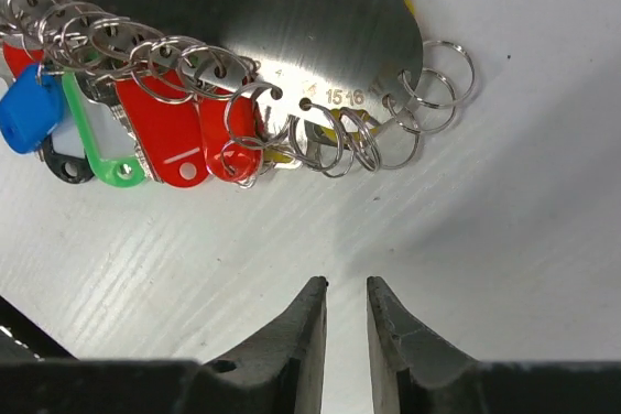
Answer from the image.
Input: Report the depth value at the plate @ (330, 36).
a. 13 centimetres b. 7 centimetres
Output: a
